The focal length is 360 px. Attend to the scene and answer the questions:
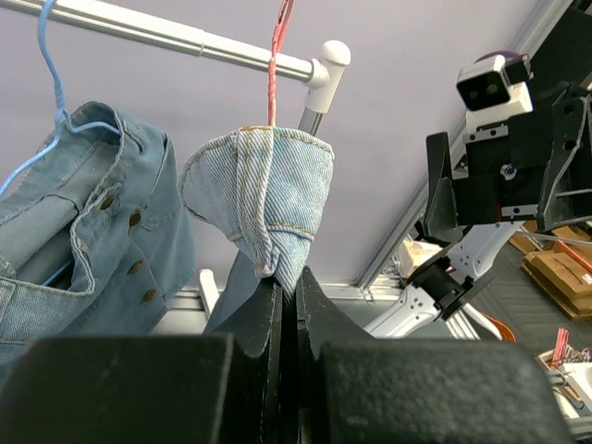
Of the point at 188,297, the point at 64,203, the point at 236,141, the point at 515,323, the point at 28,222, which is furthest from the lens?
the point at 515,323

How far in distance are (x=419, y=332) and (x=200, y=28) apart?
0.78 m

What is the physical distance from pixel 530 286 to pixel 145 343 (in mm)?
3501

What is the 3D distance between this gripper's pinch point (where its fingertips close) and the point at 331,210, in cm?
60.4

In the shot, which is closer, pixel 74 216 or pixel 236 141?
pixel 236 141

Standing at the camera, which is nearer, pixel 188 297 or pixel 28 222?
pixel 28 222

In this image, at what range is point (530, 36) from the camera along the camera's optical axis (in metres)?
0.57

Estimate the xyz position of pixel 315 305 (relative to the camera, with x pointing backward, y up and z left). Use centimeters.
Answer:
(-9.7, -2.2, -0.5)

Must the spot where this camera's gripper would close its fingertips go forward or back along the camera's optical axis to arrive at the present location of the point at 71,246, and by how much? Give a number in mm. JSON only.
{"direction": "forward", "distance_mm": 150}

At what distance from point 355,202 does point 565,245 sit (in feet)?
10.84

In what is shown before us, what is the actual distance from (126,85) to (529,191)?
504 millimetres

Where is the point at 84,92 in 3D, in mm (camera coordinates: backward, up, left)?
(-480, 179, 286)

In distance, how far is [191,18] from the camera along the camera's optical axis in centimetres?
44.8

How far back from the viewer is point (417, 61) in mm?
575

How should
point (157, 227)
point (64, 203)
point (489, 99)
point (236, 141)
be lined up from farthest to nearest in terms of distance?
1. point (157, 227)
2. point (489, 99)
3. point (64, 203)
4. point (236, 141)

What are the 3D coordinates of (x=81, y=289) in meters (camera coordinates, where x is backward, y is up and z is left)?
(-0.263, -0.047, 0.158)

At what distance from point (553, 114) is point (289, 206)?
0.30 meters

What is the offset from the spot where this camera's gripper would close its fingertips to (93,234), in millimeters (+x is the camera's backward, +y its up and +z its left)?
(-179, 11, 185)

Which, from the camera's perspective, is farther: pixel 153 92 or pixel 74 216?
pixel 153 92

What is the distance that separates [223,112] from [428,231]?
1.202 feet

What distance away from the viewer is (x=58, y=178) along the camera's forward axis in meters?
0.34

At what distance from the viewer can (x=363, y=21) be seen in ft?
1.68

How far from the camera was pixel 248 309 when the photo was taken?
3.70 inches

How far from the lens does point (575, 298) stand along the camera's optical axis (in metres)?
2.72

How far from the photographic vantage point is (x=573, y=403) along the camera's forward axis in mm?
858

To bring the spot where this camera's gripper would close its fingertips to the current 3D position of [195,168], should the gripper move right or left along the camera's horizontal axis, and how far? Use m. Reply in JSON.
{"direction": "left", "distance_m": 0.038}

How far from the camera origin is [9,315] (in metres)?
0.21
